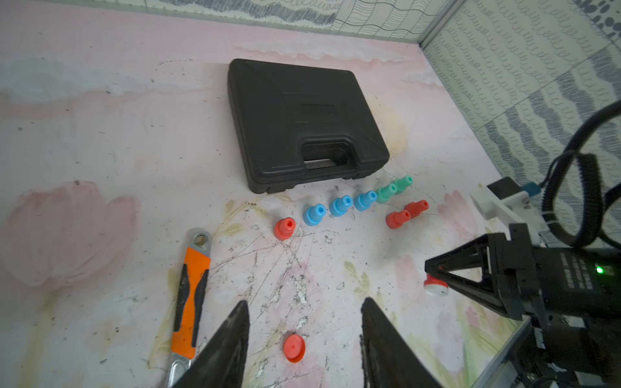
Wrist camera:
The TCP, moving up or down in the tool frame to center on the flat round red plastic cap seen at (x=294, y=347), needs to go 189mm down.
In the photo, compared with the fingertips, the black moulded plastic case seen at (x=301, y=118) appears higher.
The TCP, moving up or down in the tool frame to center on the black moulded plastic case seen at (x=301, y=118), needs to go 30mm up.
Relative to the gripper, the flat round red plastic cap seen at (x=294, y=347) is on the left.
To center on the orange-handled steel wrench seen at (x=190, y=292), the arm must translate left.
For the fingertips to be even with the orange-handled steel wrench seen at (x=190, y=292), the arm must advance 101mm.
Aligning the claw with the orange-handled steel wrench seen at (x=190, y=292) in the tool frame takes 125mm left and 112mm down.
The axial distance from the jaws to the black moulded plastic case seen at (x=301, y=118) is 265mm.
